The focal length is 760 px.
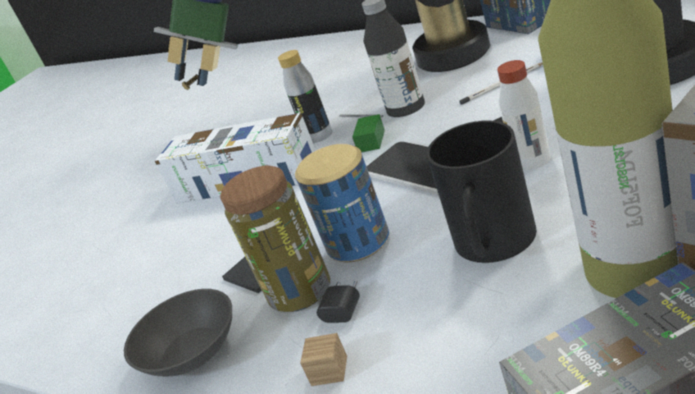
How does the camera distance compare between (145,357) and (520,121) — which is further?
(520,121)

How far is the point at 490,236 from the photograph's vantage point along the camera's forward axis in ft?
2.38

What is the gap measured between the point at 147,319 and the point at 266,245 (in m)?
0.17

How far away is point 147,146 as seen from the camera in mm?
1285

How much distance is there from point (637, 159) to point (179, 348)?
48.2cm

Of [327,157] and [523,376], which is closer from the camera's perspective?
[523,376]

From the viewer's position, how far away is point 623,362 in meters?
0.54

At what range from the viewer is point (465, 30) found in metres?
1.15

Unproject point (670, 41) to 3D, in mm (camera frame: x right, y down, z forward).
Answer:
(389, -187, 910)

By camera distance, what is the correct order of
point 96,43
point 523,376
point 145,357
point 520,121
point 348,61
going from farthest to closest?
point 96,43 → point 348,61 → point 520,121 → point 145,357 → point 523,376

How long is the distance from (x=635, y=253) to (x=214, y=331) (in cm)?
42.1

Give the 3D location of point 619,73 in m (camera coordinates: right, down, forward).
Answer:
(0.191, -0.087, 0.532)

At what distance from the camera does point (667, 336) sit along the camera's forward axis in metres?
0.55

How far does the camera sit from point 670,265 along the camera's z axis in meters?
0.62

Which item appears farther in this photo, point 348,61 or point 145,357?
point 348,61

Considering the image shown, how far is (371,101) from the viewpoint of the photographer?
1.15 m

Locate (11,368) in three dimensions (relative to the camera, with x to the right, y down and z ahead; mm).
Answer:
(-380, 194, 856)

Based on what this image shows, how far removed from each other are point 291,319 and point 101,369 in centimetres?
21.4

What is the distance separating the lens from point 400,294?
74.6 centimetres

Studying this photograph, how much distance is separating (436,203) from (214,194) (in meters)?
0.34

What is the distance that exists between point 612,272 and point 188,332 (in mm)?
432

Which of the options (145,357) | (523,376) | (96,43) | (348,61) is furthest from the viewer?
(96,43)

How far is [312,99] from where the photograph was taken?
105.8 cm
